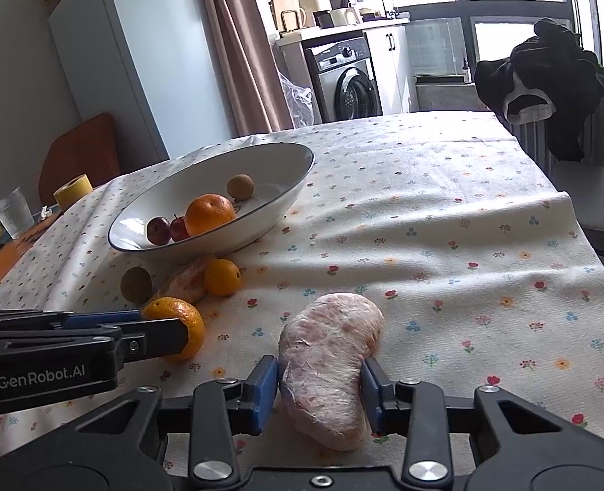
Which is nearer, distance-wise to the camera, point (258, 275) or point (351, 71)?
point (258, 275)

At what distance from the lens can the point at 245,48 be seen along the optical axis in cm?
123.6

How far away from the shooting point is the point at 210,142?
126.7cm

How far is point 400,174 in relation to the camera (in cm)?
34.0

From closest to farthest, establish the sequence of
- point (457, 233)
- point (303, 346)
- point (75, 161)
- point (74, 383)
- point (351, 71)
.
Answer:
point (74, 383) < point (303, 346) < point (457, 233) < point (75, 161) < point (351, 71)

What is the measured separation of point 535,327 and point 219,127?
1306 mm

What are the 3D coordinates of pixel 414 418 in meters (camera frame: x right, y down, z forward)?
(0.025, 0.039, 0.073)

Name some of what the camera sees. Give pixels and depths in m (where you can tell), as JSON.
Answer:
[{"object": "orange", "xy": [195, 331], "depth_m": 0.198}, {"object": "yellow tape roll", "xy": [74, 188], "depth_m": 0.616}, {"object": "pink wrapped fruit segment", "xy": [328, 366], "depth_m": 0.130}, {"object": "white bowl", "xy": [306, 158]}]

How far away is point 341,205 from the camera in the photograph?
1.048 ft

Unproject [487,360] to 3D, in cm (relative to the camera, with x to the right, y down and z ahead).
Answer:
(8.8, 5.4, 15.3)

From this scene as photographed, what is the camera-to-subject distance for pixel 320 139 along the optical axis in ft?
1.66

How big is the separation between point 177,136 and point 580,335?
1225 millimetres

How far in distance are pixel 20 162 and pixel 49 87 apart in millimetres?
330

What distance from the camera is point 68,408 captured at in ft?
0.63

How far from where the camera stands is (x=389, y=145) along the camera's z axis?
420 millimetres

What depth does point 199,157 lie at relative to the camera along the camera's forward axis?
0.56 m

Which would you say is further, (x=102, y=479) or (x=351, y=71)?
(x=351, y=71)

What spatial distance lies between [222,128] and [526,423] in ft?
4.51
